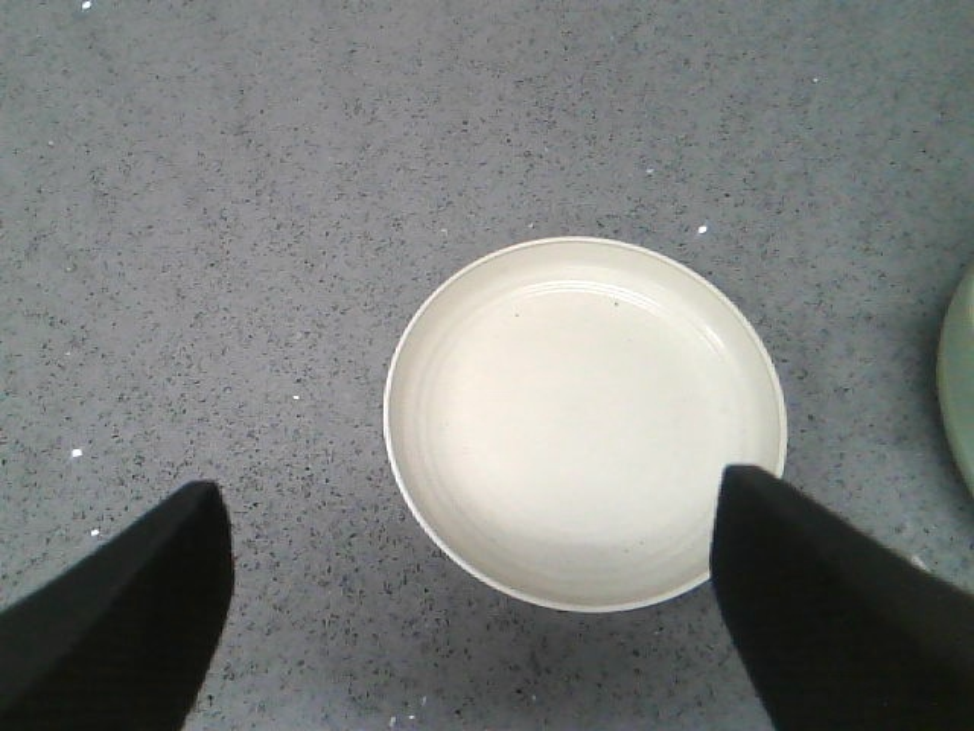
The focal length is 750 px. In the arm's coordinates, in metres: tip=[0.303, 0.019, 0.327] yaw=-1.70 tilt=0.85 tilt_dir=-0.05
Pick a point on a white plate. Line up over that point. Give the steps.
White plate: at (576, 387)
Where the gripper would land: (500, 650)
Gap right in the picture ≈ 0.041 m
Gap up in the picture ≈ 0.124 m
Picture right, in the arm's axes = (cos(yaw), sin(yaw)) = (cos(-1.70), sin(-1.70)) = (-0.129, -0.992)
Picture up, in the arm's axes = (-sin(yaw), cos(yaw)) = (0.992, -0.129)
Move = gap right * picture right + gap up * picture up = 0.041 * (-0.129, -0.992) + 0.124 * (0.992, -0.129) = (0.118, -0.057) m
Target = tip + move = (0.303, 0.019) + (0.118, -0.057) = (0.421, -0.038) m
Distance to move = sqrt(0.118^2 + (-0.057)^2) = 0.131 m
Lined up before the move (within 0.02 m)? 0.131 >= 0.02, so no
